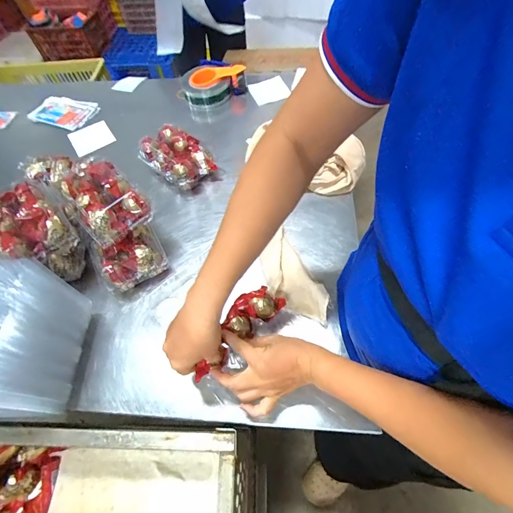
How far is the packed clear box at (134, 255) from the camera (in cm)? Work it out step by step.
Endpoints: (97, 273), (161, 245)
True span ≈ 12.7 cm
Span in pixels = √((161 - 97)² + (273 - 245)²) = 70 px
Focal length ≈ 300 px
Distance = focal length × true span / span in pixels = 300 × 12.7 / 70 = 54.4 cm
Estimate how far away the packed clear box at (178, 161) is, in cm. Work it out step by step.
Endpoints: (145, 137), (197, 185)
True span ≈ 16.0 cm
Span in pixels = √((197 - 145)² + (185 - 137)²) = 71 px
Distance = focal length × true span / span in pixels = 300 × 16.0 / 71 = 67.6 cm
